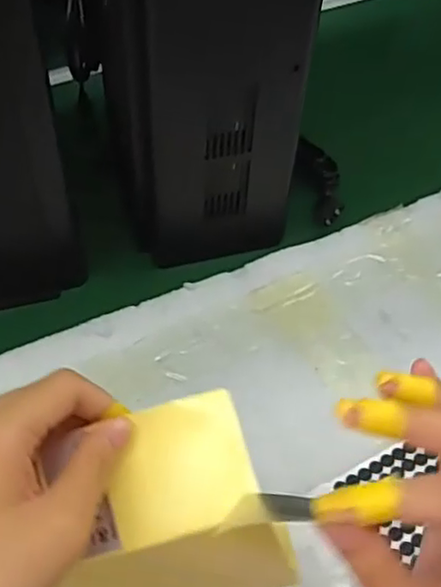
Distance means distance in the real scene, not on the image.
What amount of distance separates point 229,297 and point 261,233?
0.083 metres

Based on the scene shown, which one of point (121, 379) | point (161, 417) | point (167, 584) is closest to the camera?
point (161, 417)

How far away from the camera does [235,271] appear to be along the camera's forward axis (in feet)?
1.916

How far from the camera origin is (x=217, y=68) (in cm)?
48.8

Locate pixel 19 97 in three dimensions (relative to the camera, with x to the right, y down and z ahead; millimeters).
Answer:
(-147, -140, 462)

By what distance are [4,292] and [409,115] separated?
4.960ft

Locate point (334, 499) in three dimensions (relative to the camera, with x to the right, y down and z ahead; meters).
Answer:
(0.038, 0.070, 0.212)

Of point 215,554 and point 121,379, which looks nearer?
point 215,554

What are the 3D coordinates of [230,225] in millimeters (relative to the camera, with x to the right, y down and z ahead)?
(7, -60, 599)

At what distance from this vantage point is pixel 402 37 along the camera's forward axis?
1640mm

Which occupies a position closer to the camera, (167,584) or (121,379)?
(167,584)

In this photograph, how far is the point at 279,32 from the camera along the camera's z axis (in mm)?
486

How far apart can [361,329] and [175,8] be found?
29.1cm

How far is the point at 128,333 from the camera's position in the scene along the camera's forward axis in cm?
53.5

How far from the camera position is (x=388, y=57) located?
1669 mm

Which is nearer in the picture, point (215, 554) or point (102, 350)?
point (215, 554)

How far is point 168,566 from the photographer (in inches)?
15.66

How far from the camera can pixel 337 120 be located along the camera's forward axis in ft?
5.617

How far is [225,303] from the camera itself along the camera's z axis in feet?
1.851

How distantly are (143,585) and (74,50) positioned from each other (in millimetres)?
445

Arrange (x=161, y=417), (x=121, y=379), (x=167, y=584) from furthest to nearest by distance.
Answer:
1. (x=121, y=379)
2. (x=167, y=584)
3. (x=161, y=417)

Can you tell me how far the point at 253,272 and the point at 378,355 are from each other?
131mm

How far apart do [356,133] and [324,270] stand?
124.0 centimetres
